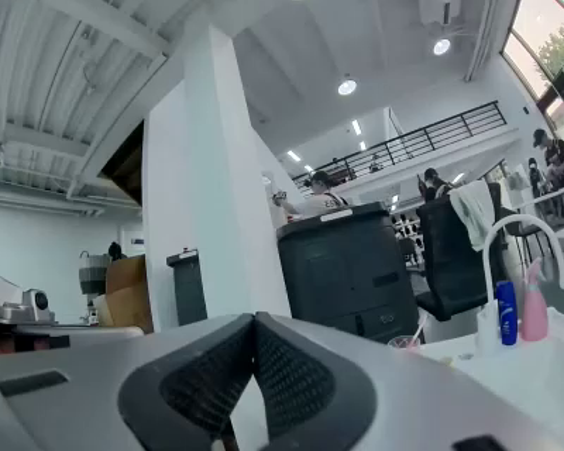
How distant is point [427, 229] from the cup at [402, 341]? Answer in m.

0.61 m.

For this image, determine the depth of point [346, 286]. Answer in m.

0.85 m.

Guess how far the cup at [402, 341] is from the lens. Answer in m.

0.57 m.

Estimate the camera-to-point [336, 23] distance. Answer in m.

3.57 m.

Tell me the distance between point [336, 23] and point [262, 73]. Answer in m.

2.24 m.

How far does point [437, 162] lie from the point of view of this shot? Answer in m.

4.95 m.

